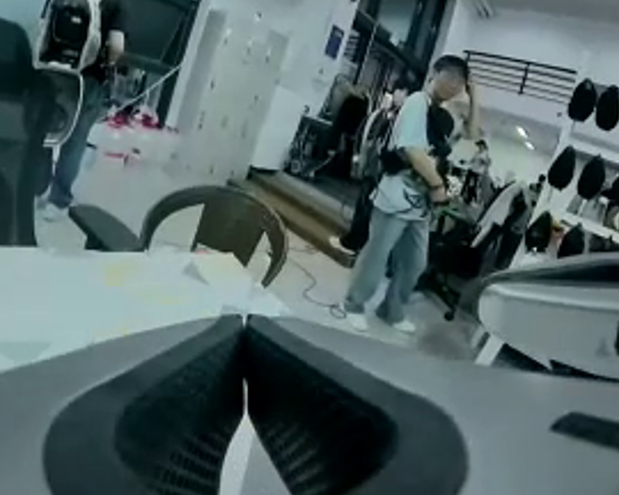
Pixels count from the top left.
Query: Say the depth of the surface at (x=292, y=51). Reply in plain English.
Result: It's about 391 cm away.
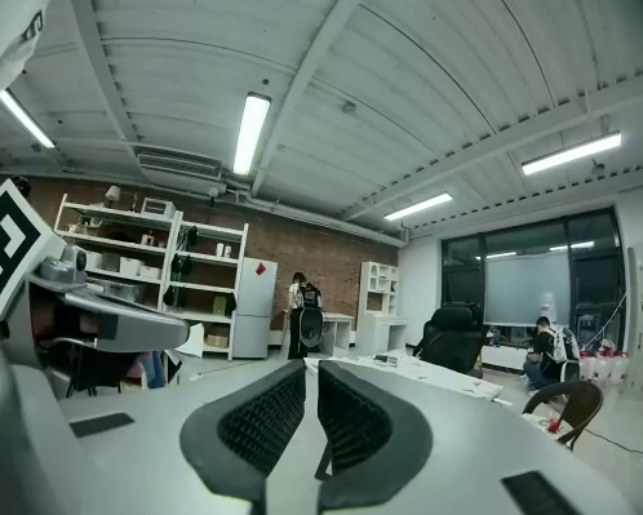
Query: Say the depth of the surface at (x=418, y=134). Reply in plain English.
Result: It's about 189 cm away.
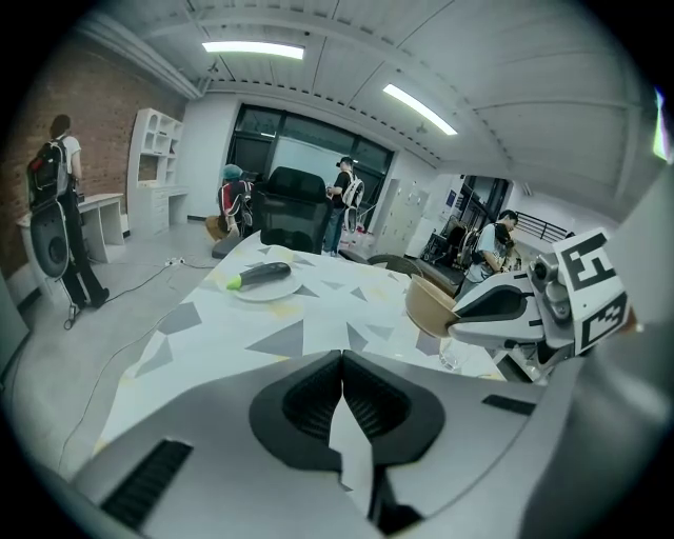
Query: Say the depth of the surface at (x=315, y=140). Reply in plain English.
Result: It's about 282 cm away.
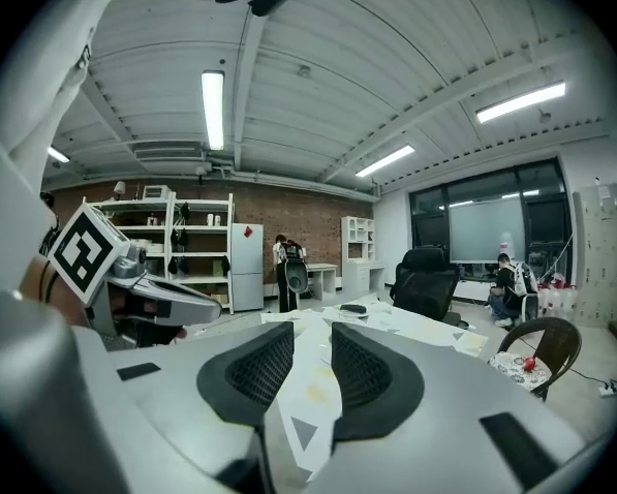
Query: Say the depth of the surface at (x=374, y=213). Reply in plain English.
Result: It's about 444 cm away.
